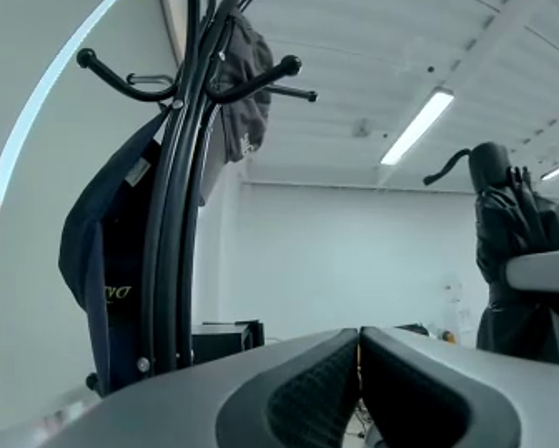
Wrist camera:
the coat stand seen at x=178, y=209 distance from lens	0.249 meters.
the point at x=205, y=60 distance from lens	0.291 meters.
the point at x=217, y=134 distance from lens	0.337 meters.
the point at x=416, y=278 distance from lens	3.093 meters.
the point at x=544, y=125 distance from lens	1.836 meters.
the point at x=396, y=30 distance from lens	1.383 meters.
